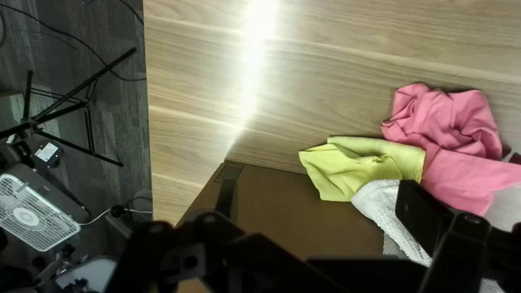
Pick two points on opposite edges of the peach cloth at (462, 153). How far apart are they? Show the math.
True size ≈ 20.0 cm
Edges: (409, 85), (492, 191)
Size in pixels = √((492 - 409)² + (191 - 85)²) = 135 px
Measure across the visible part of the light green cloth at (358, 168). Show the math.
True size ≈ 19.1 cm
Edges: (306, 168), (422, 168)
Size in pixels = 422 - 306 = 116 px
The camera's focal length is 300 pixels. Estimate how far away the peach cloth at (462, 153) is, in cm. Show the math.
Depth = focal length · true size / size in pixels = 300 · 20.0 / 135 = 44.4 cm
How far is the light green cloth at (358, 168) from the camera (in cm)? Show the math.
Depth = focal length · true size / size in pixels = 300 · 19.1 / 116 = 49.4 cm
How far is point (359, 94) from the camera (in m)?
0.503
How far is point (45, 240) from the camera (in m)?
1.986
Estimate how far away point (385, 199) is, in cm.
43.0
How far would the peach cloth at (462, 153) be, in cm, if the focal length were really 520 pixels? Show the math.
Depth = focal length · true size / size in pixels = 520 · 20.0 / 135 = 77.0 cm
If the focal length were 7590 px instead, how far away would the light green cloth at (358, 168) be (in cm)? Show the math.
Depth = focal length · true size / size in pixels = 7590 · 19.1 / 116 = 1249.7 cm
